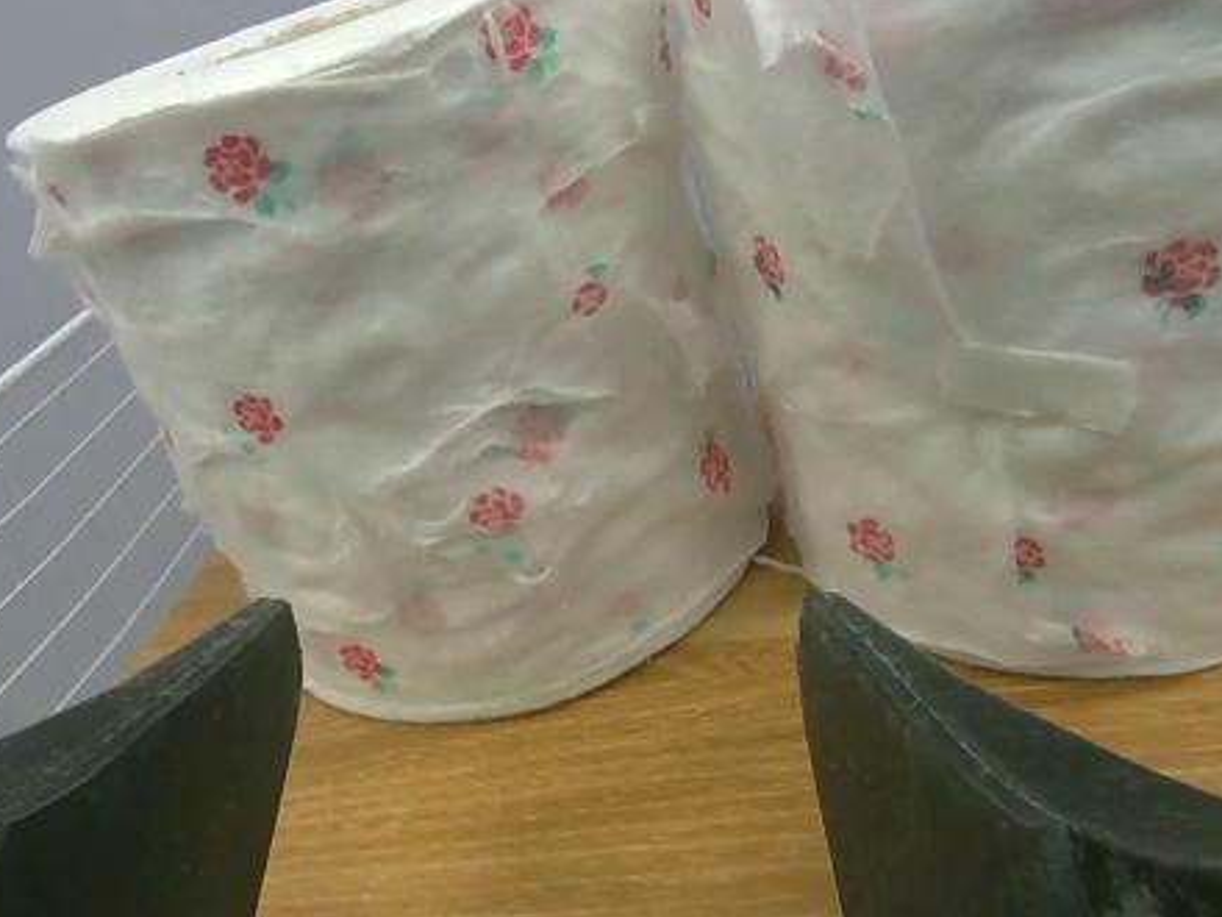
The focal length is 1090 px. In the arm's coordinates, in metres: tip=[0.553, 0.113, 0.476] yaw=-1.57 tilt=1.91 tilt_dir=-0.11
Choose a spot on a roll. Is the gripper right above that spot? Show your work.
Roll: at (379, 240)
Spot straight below the gripper: (630, 827)
Offset right in the picture ≈ -0.007 m
Offset up in the picture ≈ 0.024 m
Picture right, in the arm's axes = (cos(yaw), sin(yaw)) = (cos(-1.57), sin(-1.57)) = (0.001, -1.000)
Picture up, in the arm's axes = (-sin(yaw), cos(yaw)) = (1.000, 0.001)
Move = offset right * picture right + offset up * picture up = -0.007 * (0.001, -1.000) + 0.024 * (1.000, 0.001) = (0.024, 0.007) m
Goal = tip + move = (0.553, 0.113) + (0.024, 0.007) = (0.577, 0.120) m
Distance to move = sqrt(0.024^2 + 0.007^2) = 0.025 m
Lined up (within 0.02 m)? 0.025 >= 0.02, so no
